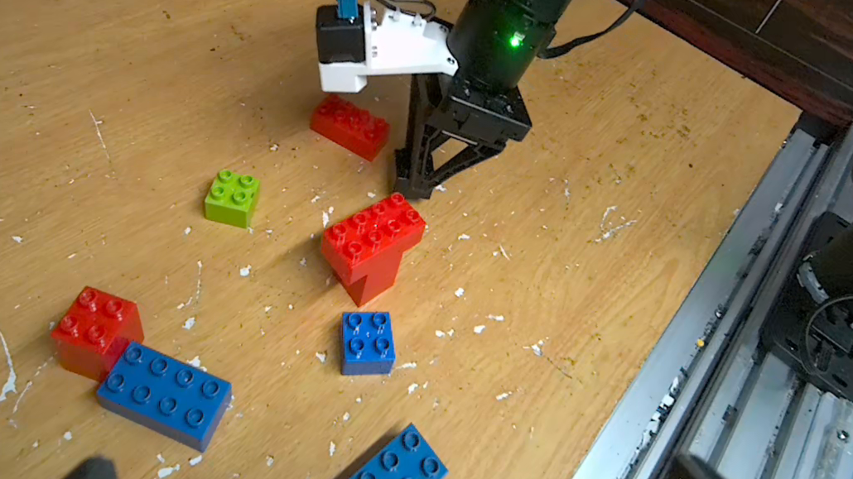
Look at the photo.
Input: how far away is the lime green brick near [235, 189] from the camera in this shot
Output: 15.7 in
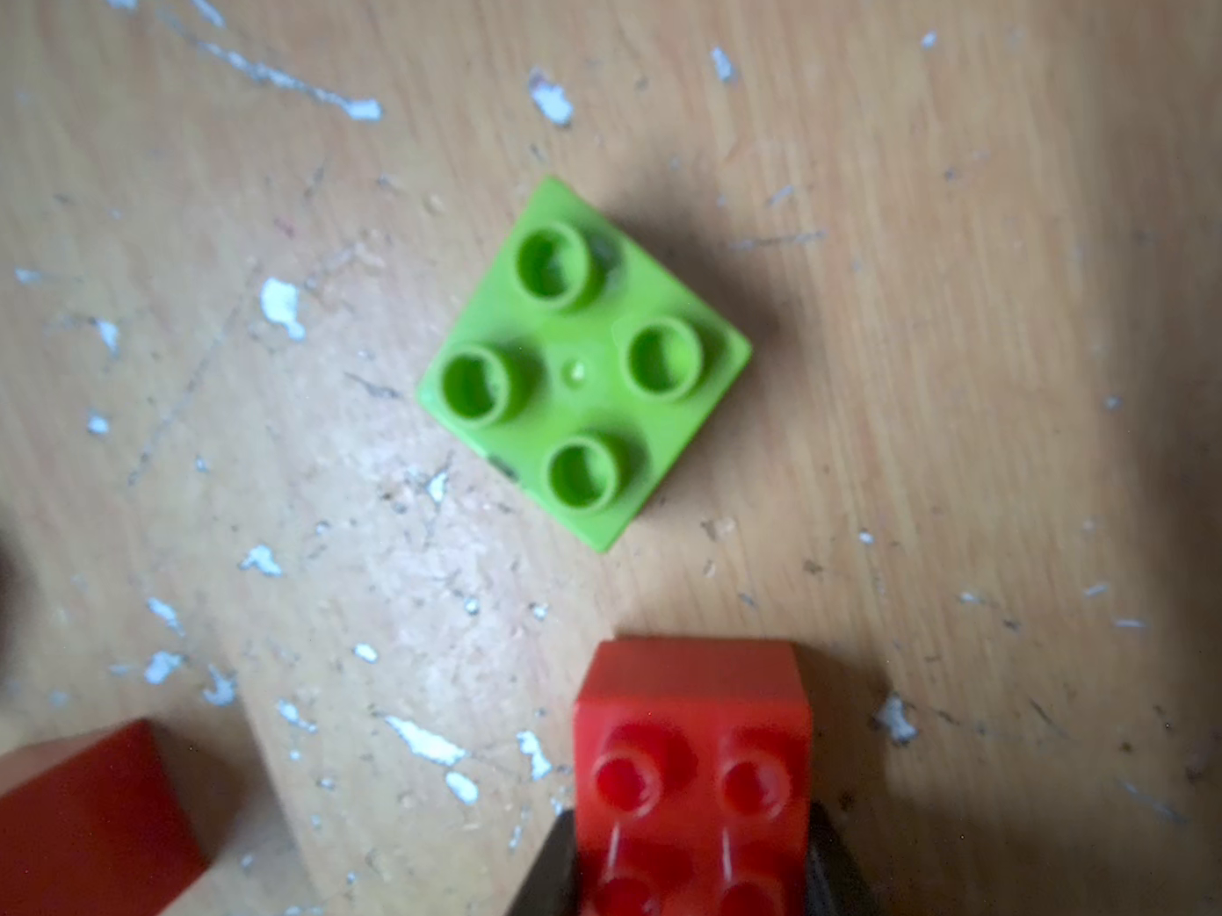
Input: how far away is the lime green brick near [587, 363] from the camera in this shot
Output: 2.8 in
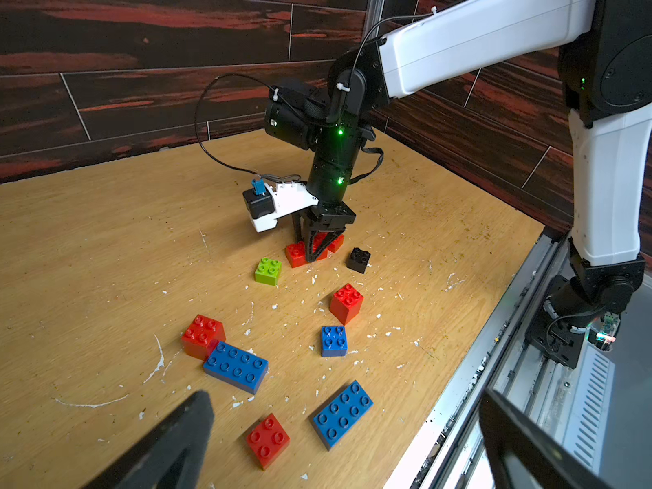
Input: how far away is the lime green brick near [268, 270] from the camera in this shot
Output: 15.8 in
